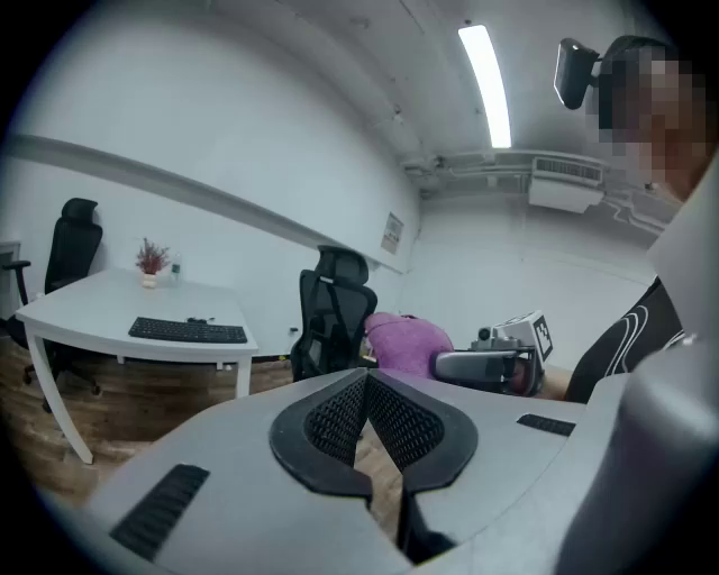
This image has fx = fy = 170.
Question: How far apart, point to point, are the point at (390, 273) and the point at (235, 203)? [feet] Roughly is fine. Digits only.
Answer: 7

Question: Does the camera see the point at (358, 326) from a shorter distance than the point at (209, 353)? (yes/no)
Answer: No.

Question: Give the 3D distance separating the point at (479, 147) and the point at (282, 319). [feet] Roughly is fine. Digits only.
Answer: 10

